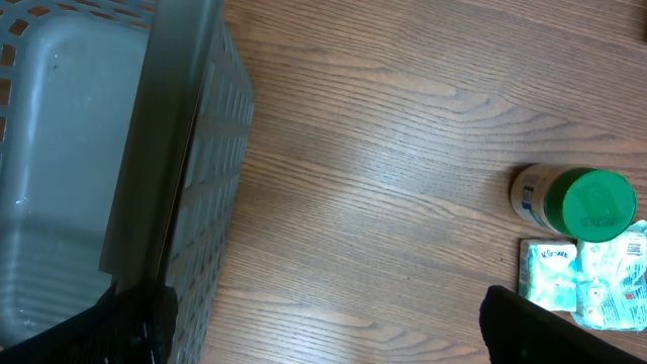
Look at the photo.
Relative to the jaws, the side-to-side position of the grey plastic basket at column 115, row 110 is 9 in left.
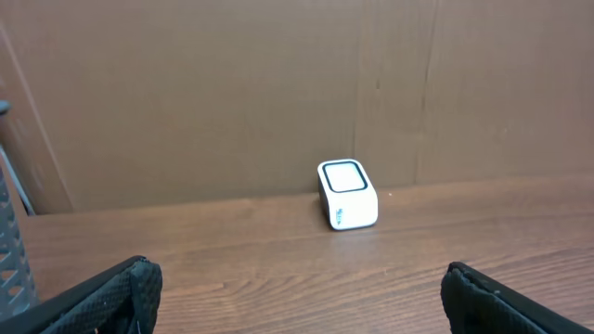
Relative to the jaws, the side-to-side position of the grey plastic basket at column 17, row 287 is 12 in left.
